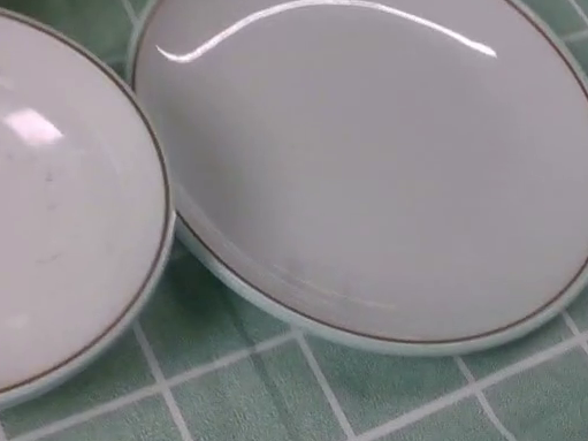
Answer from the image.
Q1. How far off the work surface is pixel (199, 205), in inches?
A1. 0.7

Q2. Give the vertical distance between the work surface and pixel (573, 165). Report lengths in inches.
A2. 0.6

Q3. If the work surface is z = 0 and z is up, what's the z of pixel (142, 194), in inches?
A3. 1.3

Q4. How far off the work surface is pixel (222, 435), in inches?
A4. 0.0

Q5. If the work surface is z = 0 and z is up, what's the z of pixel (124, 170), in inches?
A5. 1.2

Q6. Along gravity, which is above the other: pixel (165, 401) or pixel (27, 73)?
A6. pixel (27, 73)

